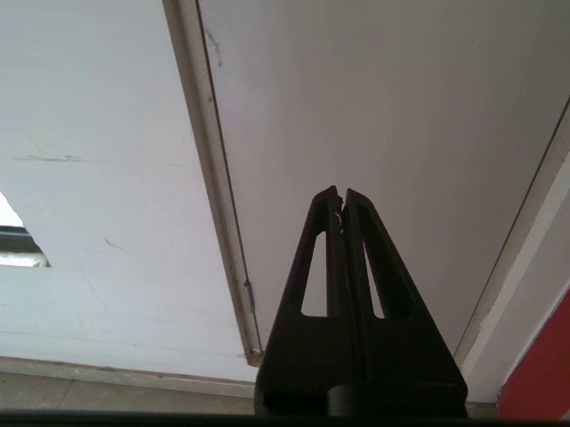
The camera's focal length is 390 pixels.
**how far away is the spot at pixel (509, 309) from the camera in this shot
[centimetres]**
74.9 centimetres

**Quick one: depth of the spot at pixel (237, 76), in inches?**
22.2 inches

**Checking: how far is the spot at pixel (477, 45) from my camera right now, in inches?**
19.0 inches

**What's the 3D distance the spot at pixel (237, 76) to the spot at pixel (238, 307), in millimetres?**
546 millimetres

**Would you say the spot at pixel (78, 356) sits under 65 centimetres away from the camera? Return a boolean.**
false

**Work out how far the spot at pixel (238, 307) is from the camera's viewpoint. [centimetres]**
91.4 centimetres

